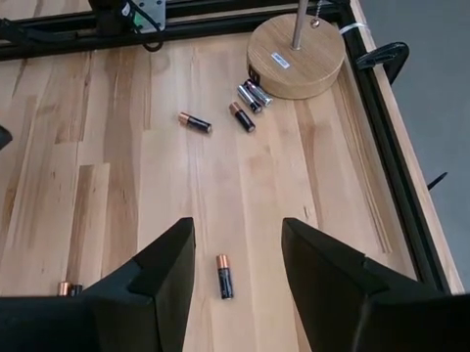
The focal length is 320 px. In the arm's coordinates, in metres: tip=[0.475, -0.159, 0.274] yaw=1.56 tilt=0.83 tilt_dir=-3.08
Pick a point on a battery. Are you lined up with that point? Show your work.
Battery: at (225, 276)
Where the gripper would land if it went straight down: (244, 304)
Error right in the picture ≈ -0.019 m
Error up in the picture ≈ 0.030 m
Picture right, in the arm's axes = (cos(yaw), sin(yaw)) = (cos(1.56), sin(1.56)) = (0.011, 1.000)
Picture up, in the arm's axes = (-sin(yaw), cos(yaw)) = (-1.000, 0.011)
Move = error right · picture right + error up · picture up = -0.019 · (0.011, 1.000) + 0.030 · (-1.000, 0.011) = (-0.030, -0.019) m
Target = tip + move = (0.475, -0.159) + (-0.030, -0.019) = (0.445, -0.178) m
Distance to move = √((-0.030)² + (-0.019)²) = 0.036 m
Lined up (within 0.02 m)? 0.036 ≥ 0.02, so no
